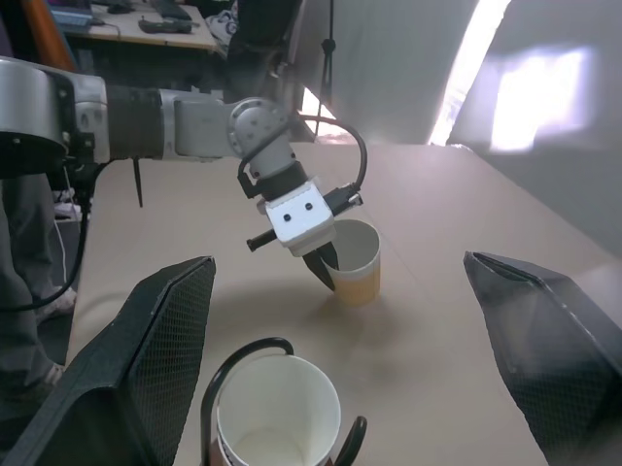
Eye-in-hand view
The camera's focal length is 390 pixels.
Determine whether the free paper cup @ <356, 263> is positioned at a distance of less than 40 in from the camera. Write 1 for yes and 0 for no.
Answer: 1
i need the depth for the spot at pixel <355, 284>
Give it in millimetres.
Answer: Around 396 mm.
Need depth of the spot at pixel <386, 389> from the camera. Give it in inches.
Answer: It's about 14.4 in away.
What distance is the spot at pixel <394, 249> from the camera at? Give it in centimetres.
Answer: It's roughly 54.1 cm from the lens.
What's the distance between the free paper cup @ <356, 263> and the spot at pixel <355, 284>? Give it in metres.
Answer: I'd say 0.027 m.
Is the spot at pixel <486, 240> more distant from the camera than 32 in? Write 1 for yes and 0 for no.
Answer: 0
